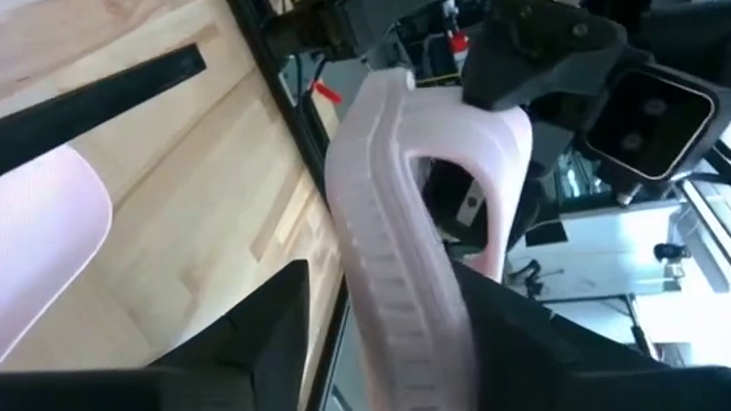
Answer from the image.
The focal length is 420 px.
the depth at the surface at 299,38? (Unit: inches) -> 21.0 in, roughly.
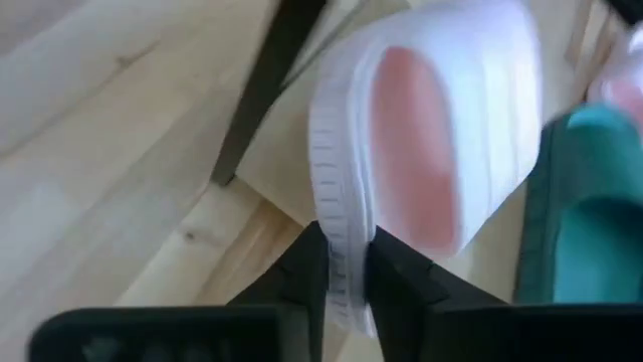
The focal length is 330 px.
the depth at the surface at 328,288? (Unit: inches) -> 3.6 in, roughly.
